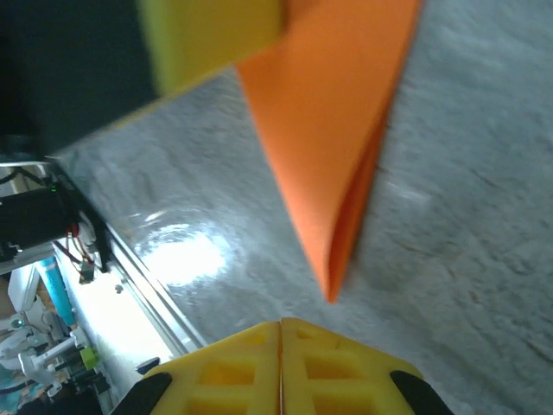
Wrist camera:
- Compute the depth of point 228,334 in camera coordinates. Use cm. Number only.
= 18.7
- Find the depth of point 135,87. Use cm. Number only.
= 7.7
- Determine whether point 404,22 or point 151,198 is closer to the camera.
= point 404,22
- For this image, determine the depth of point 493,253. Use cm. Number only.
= 7.2
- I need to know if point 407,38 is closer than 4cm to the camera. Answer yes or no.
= no
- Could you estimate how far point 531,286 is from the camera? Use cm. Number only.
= 6.8
